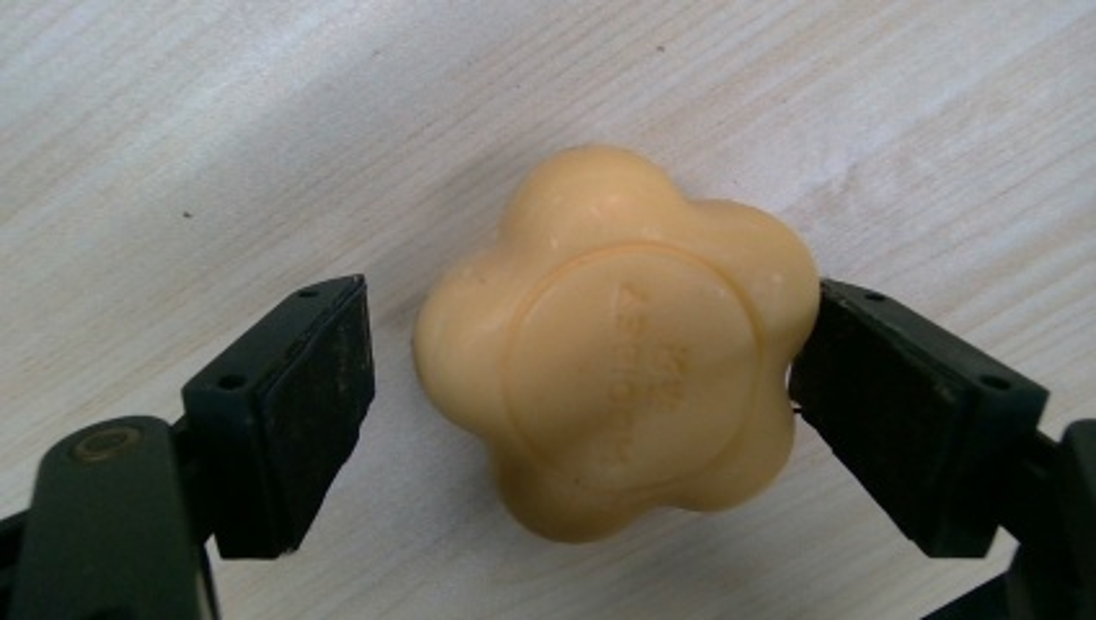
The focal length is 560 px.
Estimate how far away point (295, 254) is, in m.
0.112
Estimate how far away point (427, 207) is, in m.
0.111
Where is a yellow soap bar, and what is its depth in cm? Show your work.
Pixel: (611, 334)
Edge pixels: (504, 501), (751, 208)
Size in the image = sqrt((751 - 504)^2 + (501 - 208)^2) = 383 px
Actual size ≈ 5.7 cm
Depth = focal length * actual size / size in the image = 560 * 5.7 / 383 = 8.3 cm
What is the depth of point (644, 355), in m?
0.082
